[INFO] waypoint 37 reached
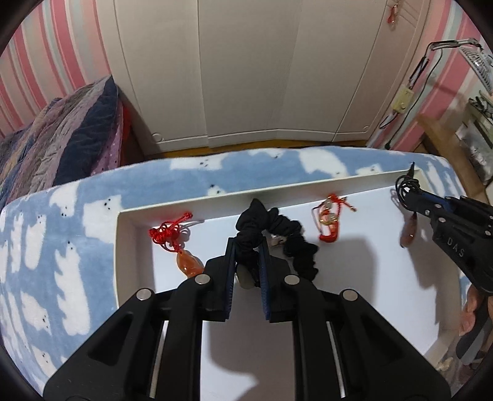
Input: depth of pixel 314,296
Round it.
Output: 6 cm
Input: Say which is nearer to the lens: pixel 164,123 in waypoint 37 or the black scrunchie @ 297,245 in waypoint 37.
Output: The black scrunchie @ 297,245 in waypoint 37
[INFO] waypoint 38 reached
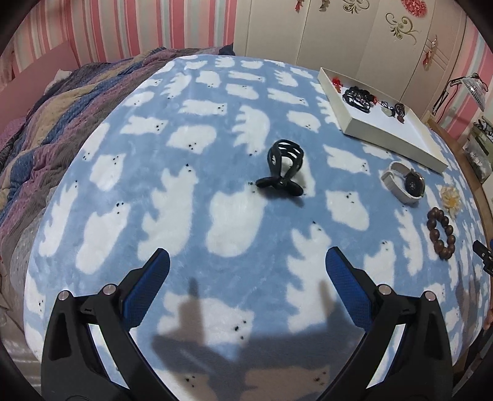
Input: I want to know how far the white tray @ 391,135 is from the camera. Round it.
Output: 24 cm
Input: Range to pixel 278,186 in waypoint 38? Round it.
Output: 19 cm
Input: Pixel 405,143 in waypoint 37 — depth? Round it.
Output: 85 cm
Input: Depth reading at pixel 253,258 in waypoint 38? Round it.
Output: 16 cm
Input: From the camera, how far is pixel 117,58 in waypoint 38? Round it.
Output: 131 cm
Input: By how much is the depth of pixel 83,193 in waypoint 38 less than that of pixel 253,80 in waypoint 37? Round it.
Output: 55 cm
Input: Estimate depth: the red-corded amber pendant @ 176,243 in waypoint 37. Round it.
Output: 14 cm
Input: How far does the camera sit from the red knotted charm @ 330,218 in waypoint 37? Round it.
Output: 15 cm
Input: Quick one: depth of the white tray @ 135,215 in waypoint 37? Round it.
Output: 12 cm
